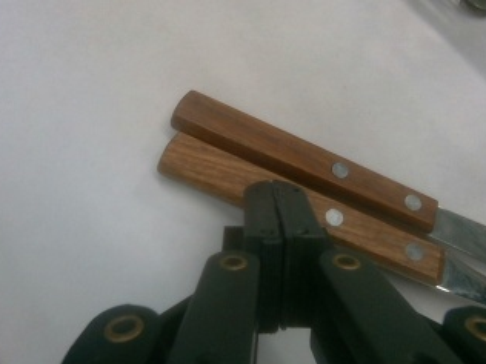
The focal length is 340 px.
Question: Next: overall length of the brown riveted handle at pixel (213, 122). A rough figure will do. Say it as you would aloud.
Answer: eight centimetres

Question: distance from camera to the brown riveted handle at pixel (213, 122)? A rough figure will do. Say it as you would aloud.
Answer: ten centimetres

